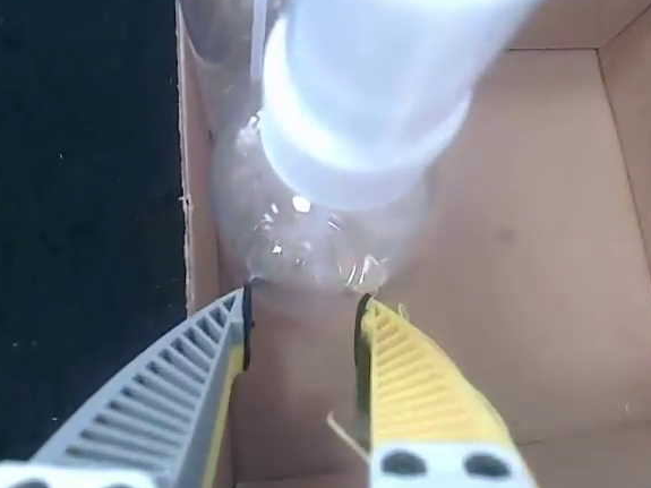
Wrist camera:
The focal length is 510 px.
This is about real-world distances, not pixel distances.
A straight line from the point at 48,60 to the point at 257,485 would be 16.3 centimetres long.
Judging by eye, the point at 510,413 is 17.4 centimetres from the camera.
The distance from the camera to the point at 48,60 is 18.3 centimetres.
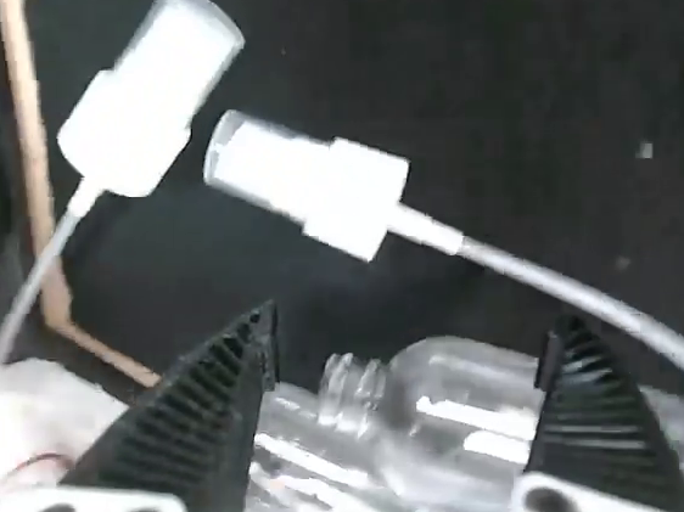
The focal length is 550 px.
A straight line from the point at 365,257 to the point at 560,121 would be 5.4 centimetres long.
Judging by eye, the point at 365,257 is 13.9 centimetres from the camera.
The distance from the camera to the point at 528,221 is 13.8 centimetres.
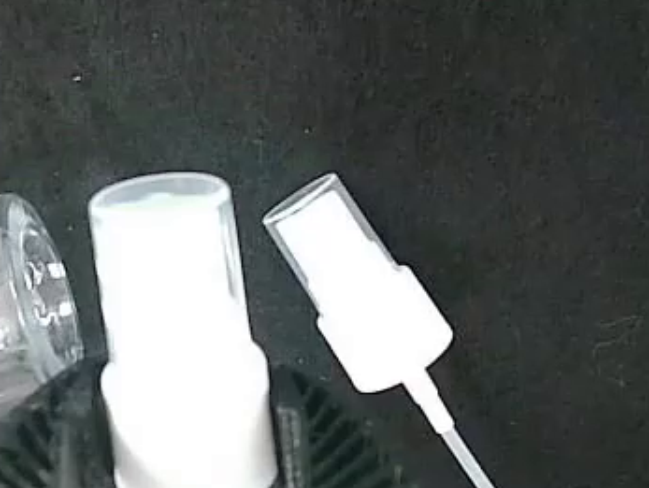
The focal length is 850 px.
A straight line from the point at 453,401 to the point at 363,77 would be 7.4 centimetres long.
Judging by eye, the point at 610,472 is 20.3 centimetres from the camera.
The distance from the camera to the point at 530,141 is 18.4 centimetres.
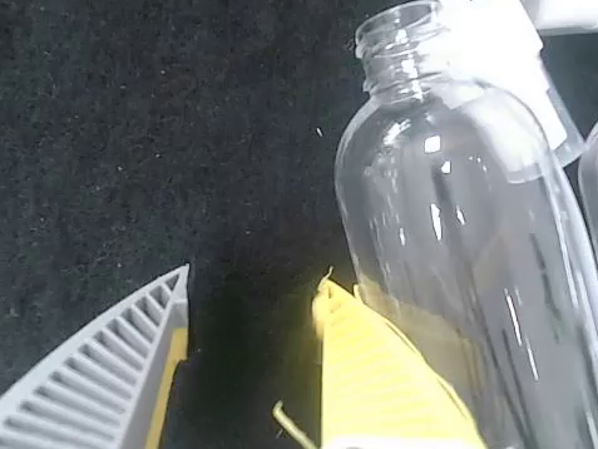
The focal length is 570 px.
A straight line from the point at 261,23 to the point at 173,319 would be 7.6 centimetres long.
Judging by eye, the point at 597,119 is 14.7 centimetres from the camera.
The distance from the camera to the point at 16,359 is 13.0 centimetres.
